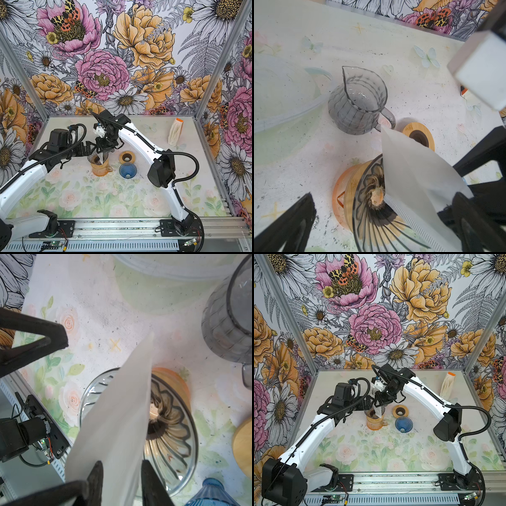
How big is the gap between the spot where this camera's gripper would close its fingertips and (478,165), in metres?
0.08

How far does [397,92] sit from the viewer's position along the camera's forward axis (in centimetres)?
39.1

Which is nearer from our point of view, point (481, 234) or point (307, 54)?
point (481, 234)

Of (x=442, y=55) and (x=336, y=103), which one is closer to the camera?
(x=336, y=103)

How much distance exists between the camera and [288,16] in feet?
1.04

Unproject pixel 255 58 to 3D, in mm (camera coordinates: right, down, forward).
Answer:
(-233, -119, 269)

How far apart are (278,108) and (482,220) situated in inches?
12.33

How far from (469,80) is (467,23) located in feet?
2.47

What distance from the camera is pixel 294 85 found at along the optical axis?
0.28 metres

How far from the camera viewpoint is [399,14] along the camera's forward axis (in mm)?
487

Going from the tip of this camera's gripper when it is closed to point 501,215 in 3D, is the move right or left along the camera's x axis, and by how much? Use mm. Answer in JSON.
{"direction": "right", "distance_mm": 64}

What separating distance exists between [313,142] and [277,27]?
24.3 cm

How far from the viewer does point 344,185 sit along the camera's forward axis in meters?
0.26

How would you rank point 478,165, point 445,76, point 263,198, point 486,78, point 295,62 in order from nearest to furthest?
point 486,78, point 478,165, point 263,198, point 295,62, point 445,76

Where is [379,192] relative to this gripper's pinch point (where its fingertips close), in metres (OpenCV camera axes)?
(-0.003, 0.041, 0.110)

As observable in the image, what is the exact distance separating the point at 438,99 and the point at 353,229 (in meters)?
0.43

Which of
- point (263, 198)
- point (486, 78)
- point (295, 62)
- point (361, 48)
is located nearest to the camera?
point (486, 78)

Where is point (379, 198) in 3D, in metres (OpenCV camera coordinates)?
(0.000, 0.098, 0.210)

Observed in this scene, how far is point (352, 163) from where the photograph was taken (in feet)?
0.95

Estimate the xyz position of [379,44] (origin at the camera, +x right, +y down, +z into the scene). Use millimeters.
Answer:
(-1, -225, 411)

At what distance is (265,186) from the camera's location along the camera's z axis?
0.749 ft

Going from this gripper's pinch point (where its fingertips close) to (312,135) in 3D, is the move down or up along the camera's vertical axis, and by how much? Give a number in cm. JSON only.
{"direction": "up", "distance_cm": 3.2}

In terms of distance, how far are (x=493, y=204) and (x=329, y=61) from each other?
360 millimetres

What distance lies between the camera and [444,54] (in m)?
0.54

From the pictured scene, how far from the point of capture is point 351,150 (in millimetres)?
297

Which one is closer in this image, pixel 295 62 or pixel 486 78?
pixel 486 78

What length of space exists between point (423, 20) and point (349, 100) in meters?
0.52
